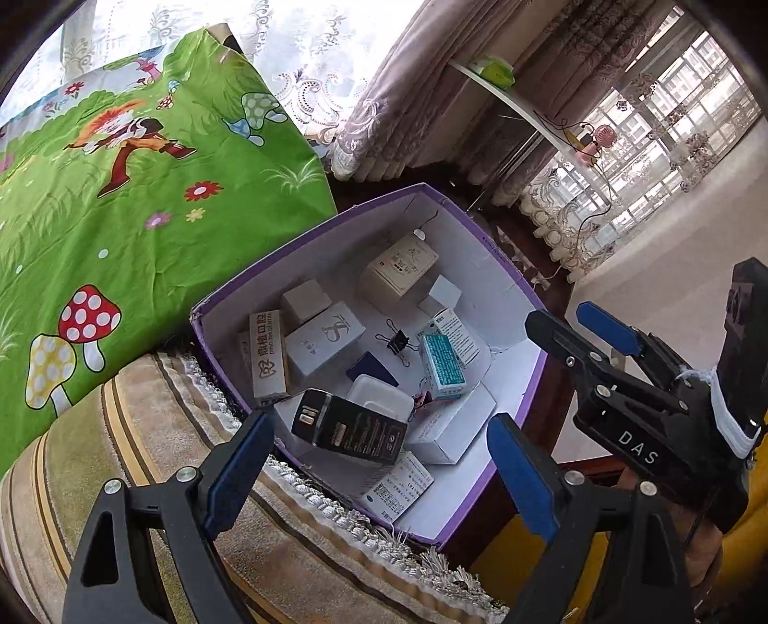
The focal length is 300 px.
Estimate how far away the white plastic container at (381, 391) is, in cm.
29.1
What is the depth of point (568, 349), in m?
0.12
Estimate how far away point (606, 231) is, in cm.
118.9
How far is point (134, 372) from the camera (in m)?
0.13
